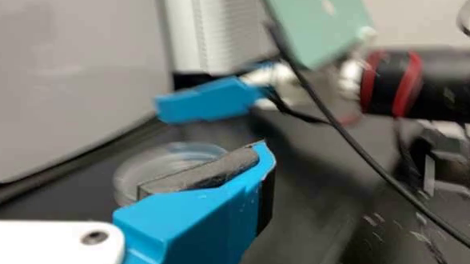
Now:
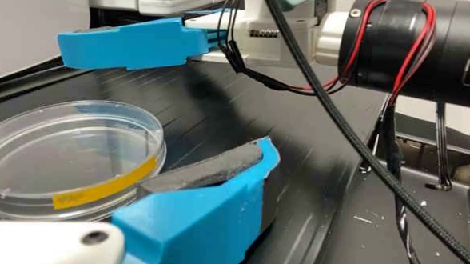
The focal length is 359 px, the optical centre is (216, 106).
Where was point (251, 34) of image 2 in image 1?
[290, 86]
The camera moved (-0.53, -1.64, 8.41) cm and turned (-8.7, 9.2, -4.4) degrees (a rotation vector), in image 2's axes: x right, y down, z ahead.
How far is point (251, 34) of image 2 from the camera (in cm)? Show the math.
Match in image 1: (290, 86)
Lens distortion: small
With the camera's turn undone = (290, 86) rotated by (8.7, -9.2, 4.4) degrees = (236, 35)
Parallax in x = 236 − 251 = -15 px
Pixels from centre = 236 − 216 = 20 px
Depth = (focal length × move right − pixels from centre × move ahead) ÷ parallax = (359 × (-0.53) − 20 × 8.41) ÷ (-15) = (-190.27 − 168.2) ÷ (-15) = -358.47 ÷ (-15) = 23.9 cm
